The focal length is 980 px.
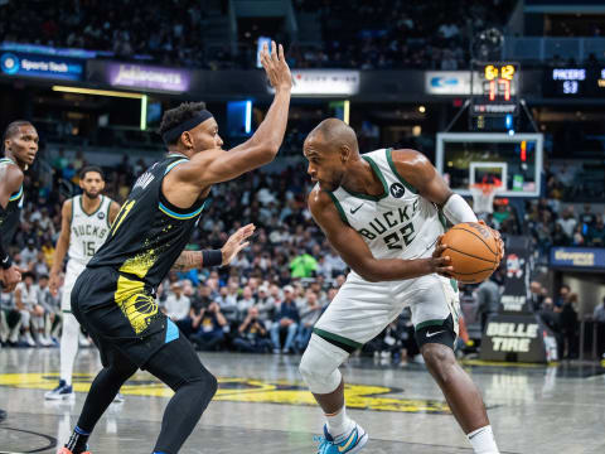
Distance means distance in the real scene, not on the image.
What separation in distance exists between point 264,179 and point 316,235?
507 centimetres

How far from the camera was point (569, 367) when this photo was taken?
17357mm

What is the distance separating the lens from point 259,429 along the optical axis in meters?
7.77

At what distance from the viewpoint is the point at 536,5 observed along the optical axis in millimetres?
36542

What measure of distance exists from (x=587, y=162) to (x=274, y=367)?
2102cm

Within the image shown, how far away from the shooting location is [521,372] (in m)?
15.4

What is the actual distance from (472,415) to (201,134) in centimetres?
210

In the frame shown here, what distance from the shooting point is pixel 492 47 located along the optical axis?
2756cm

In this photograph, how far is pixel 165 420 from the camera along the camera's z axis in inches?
191

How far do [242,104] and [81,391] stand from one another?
27.6m

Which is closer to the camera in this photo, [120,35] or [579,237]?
[579,237]

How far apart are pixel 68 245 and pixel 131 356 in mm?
5445

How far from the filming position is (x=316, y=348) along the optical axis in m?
6.00

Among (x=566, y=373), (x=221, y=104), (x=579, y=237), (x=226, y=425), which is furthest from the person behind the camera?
(x=221, y=104)

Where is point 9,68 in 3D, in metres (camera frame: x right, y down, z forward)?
(-9.30, -5.02, 30.96)

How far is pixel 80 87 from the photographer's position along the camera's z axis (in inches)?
1351

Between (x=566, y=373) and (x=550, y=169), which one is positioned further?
(x=550, y=169)

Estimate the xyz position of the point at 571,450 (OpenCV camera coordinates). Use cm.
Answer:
(191, 159, 702)

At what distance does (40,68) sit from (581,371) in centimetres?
2134

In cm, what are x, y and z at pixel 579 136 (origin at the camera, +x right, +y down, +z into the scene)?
(1046, -341, 3733)

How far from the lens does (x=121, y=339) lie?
4977 mm

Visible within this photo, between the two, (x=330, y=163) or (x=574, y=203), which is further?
(x=574, y=203)

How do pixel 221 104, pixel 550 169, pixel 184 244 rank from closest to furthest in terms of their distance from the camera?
pixel 184 244
pixel 550 169
pixel 221 104
